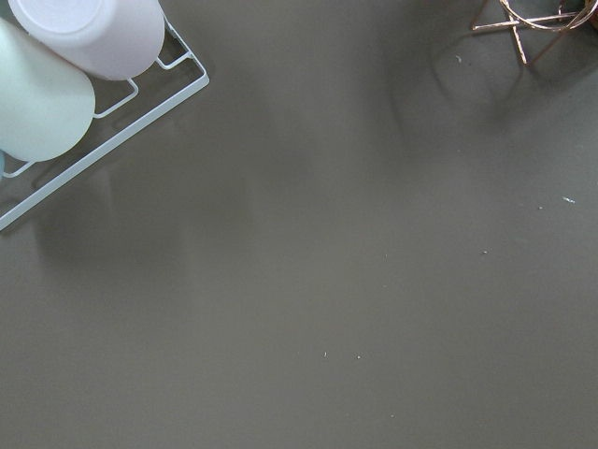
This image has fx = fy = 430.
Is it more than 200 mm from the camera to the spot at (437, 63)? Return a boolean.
true
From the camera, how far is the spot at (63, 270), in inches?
14.3
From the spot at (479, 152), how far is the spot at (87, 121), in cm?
31.0
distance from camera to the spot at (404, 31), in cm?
39.5
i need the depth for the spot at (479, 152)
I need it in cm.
37.6
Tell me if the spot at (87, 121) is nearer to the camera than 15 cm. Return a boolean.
false
